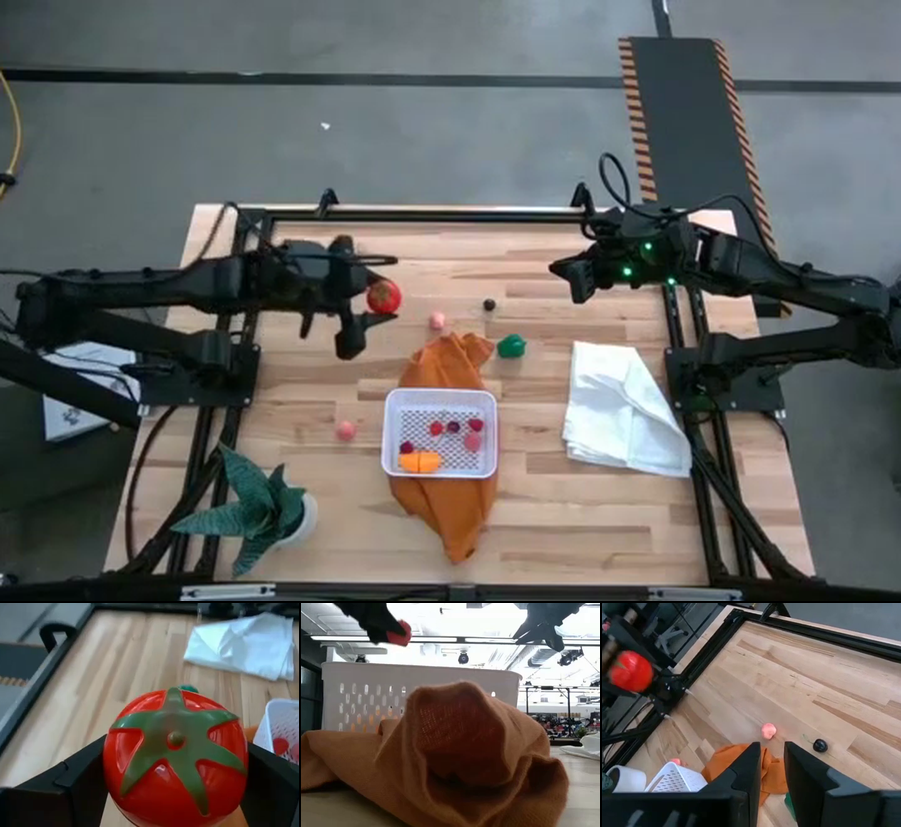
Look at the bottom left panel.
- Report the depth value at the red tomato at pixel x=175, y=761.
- 72 millimeters
